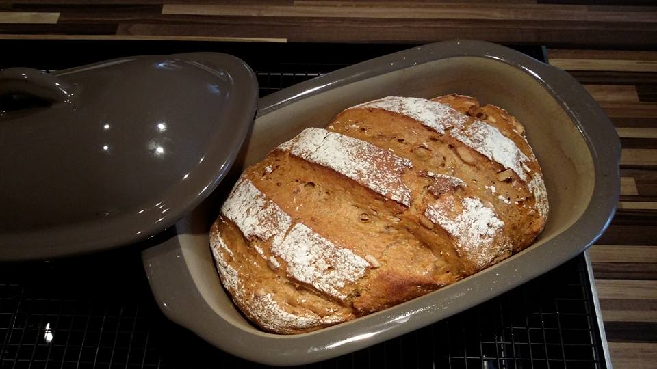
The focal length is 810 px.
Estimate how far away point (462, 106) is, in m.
0.652
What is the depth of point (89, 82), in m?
0.578
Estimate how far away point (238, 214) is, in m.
0.611
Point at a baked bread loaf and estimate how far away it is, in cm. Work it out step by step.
Pixel: (377, 210)
Endpoints: (218, 270), (533, 155)
Apparent span = √((533 − 218)² + (270 − 155)²) = 335 px
True span ≈ 25.0 cm
Distance = focal length × true span ÷ apparent span = 810 × 25.0 ÷ 335 = 60.4 cm
